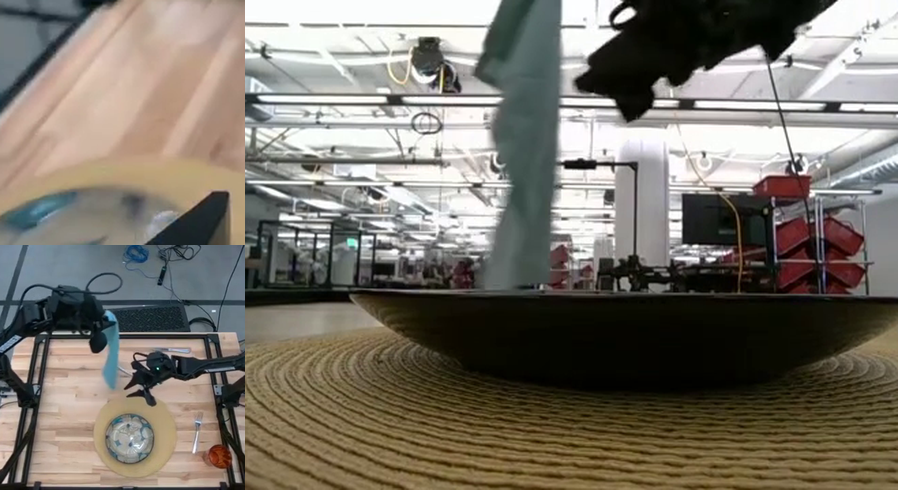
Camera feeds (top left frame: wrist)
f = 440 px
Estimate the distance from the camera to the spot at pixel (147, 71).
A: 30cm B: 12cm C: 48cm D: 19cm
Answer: C
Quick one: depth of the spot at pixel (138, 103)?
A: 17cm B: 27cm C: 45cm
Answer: C
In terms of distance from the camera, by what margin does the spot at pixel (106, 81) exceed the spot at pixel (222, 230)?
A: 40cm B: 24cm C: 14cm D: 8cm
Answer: A
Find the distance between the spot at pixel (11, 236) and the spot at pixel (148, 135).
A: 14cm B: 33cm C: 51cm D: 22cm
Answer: A
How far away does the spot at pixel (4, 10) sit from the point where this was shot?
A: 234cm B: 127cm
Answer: A
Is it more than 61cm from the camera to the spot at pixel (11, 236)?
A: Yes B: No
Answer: B
